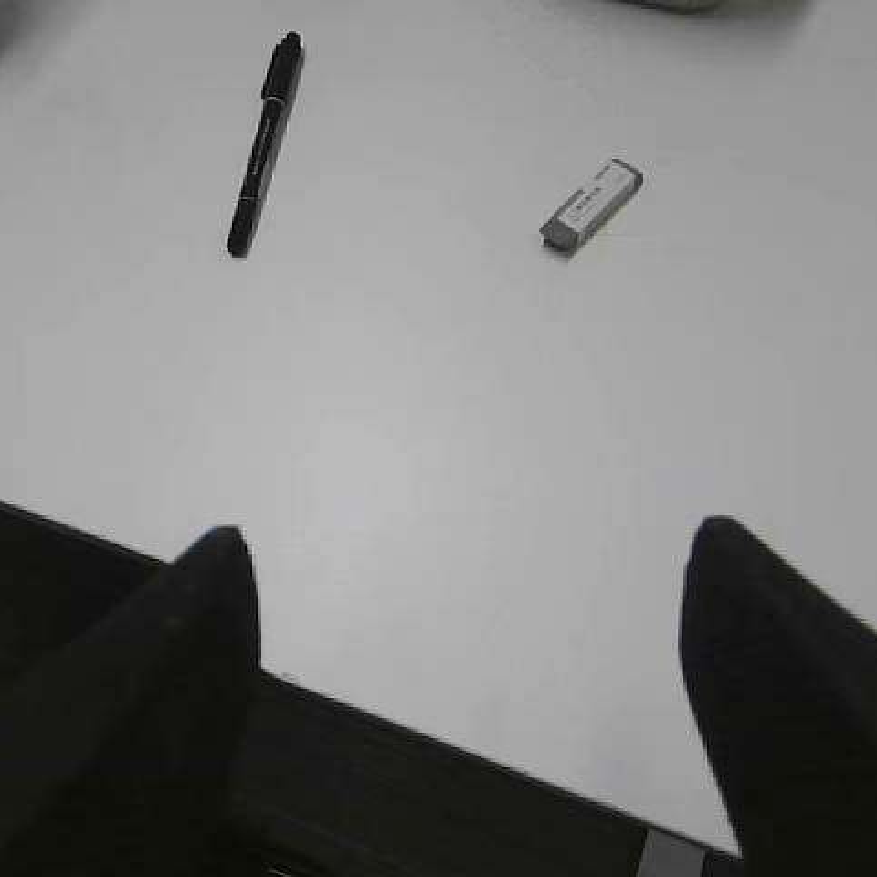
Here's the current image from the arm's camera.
Query: Please report the distance between the lens and the grey-and-white eraser at [567, 229].
A. 0.195 metres B. 0.402 metres
Result: B
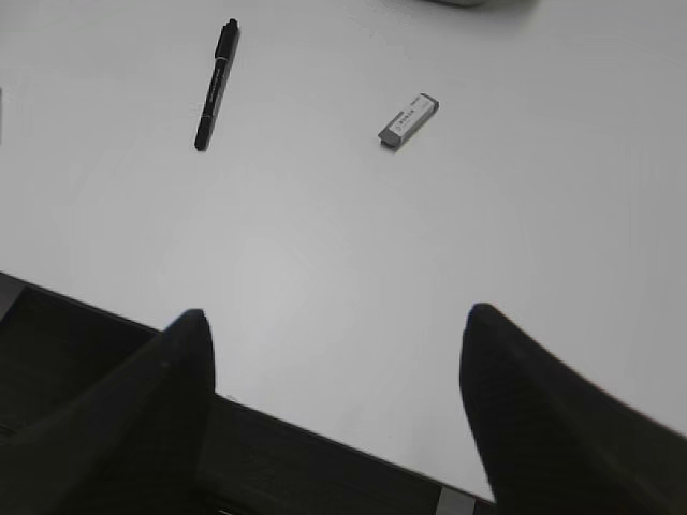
Query: Please report the distance between the lens and the black pen at [230, 31].
A. 0.112 metres B. 0.453 metres C. 0.226 metres
Result: B
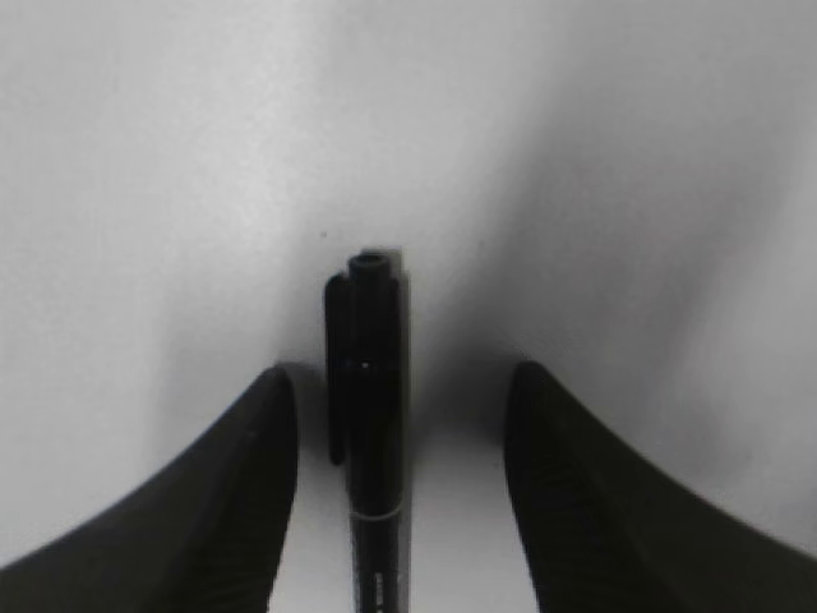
Query: Please report the distance between the lens and the black pen at [361, 300].
A. 0.202 metres B. 0.050 metres C. 0.025 metres D. 0.100 metres
Result: D
